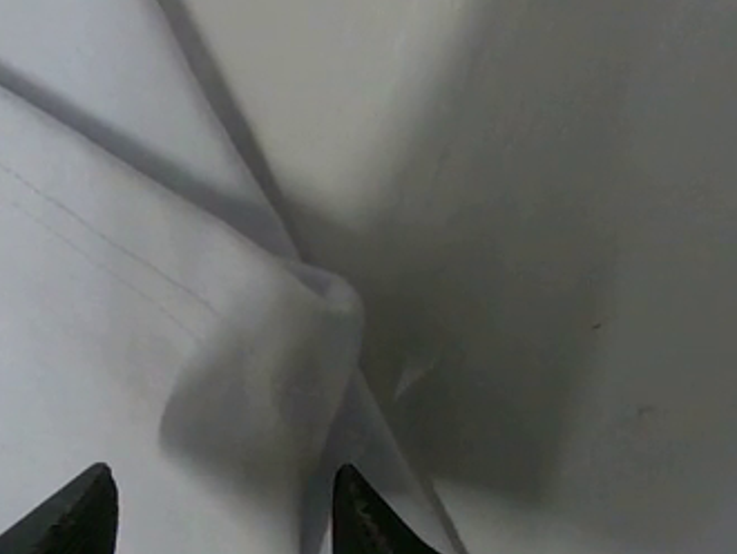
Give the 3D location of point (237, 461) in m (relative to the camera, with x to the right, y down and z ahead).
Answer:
(-0.023, 0.033, 0.153)

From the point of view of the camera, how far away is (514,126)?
0.398ft

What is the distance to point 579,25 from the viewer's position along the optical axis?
0.372 ft

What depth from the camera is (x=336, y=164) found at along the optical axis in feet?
0.449

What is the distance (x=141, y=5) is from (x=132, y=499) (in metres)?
0.098

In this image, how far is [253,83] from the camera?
5.47 inches

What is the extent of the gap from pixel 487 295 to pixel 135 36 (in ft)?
0.230

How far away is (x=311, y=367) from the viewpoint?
0.443 ft

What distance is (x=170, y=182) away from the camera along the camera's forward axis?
5.94 inches

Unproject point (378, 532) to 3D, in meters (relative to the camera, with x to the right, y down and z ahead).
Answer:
(0.001, 0.031, 0.107)

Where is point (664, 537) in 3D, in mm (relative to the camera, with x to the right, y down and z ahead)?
(43, 38, 131)

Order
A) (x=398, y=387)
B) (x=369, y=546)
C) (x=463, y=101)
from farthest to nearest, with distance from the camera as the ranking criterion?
(x=398, y=387), (x=463, y=101), (x=369, y=546)

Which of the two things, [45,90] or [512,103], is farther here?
[45,90]

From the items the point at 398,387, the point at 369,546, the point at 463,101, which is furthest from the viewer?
the point at 398,387

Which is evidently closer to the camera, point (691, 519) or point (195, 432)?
point (691, 519)

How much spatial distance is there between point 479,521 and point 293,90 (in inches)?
2.99

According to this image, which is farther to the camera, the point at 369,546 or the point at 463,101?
the point at 463,101

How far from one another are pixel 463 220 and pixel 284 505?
5.9cm

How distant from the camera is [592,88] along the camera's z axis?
0.377 ft

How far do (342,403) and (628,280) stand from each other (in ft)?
0.165

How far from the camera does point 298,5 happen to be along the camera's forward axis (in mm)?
131

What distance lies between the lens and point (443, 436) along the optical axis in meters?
0.145

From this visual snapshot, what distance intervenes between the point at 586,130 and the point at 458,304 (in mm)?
32
